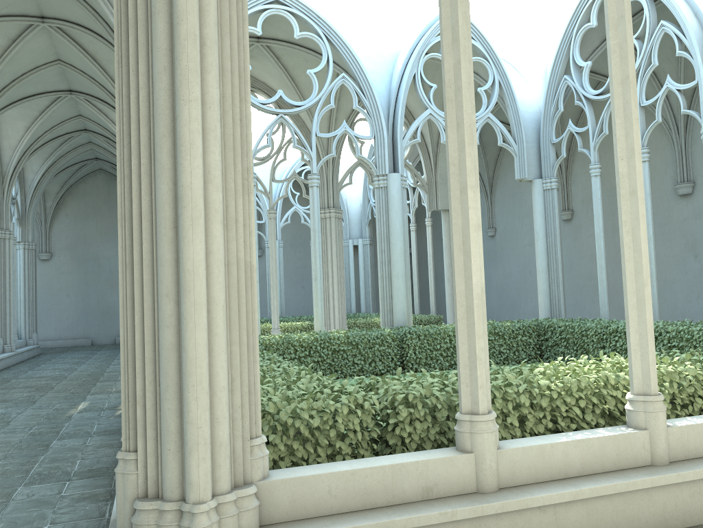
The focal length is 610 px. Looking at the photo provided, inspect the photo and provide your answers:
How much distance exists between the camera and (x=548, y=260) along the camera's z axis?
13727mm

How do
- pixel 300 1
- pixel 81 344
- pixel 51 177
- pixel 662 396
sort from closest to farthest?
pixel 662 396 < pixel 300 1 < pixel 51 177 < pixel 81 344

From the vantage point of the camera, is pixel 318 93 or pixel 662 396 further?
pixel 318 93

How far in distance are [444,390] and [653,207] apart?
1435 centimetres

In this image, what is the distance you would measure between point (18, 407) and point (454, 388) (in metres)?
8.55

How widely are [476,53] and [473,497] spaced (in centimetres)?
1257

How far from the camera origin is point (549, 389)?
4.37 m

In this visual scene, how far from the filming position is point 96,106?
714 inches

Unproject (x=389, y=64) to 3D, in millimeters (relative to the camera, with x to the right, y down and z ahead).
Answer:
(868, -4528, 13871)

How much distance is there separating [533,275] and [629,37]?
18.1 m

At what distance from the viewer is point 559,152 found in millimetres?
19529

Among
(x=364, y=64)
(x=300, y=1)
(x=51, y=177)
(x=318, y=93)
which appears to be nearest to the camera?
(x=300, y=1)

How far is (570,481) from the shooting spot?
3.70 meters

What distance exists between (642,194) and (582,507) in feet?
6.74

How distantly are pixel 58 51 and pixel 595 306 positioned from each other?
16310 millimetres

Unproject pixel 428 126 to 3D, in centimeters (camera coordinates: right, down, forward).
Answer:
(223, -396, 1759)

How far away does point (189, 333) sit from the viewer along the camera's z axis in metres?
2.92

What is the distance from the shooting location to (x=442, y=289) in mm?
28334

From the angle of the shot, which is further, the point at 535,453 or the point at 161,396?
the point at 535,453

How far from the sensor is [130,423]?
10.0ft

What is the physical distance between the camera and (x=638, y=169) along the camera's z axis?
4102 millimetres

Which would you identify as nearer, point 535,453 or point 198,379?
point 198,379

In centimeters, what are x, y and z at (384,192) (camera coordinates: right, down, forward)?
(68, -149, 1264)
